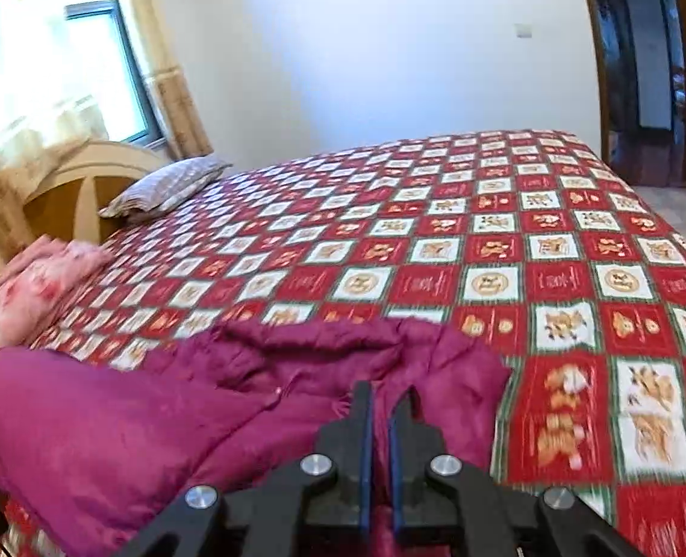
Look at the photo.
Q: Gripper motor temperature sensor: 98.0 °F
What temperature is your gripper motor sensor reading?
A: 98.0 °F
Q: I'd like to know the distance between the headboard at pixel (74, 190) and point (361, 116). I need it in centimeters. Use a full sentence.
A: The distance of the headboard at pixel (74, 190) from point (361, 116) is about 170.7 cm.
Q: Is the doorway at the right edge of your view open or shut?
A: The doorway is open.
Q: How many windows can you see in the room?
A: I can see one window.
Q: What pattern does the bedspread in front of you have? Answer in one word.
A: Checkered
